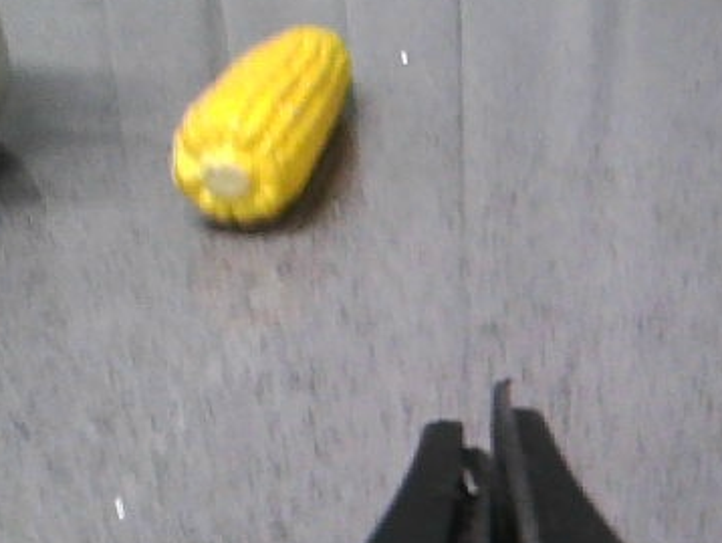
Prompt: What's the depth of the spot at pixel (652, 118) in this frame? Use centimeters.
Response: 47.7

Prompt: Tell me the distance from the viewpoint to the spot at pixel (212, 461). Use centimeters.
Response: 27.2

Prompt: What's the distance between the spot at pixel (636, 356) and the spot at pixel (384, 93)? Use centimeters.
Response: 26.9

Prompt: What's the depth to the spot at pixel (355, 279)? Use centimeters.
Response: 35.2

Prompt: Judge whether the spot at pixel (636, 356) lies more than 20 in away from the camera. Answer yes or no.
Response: No.

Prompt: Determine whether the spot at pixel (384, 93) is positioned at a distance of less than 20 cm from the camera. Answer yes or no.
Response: No.

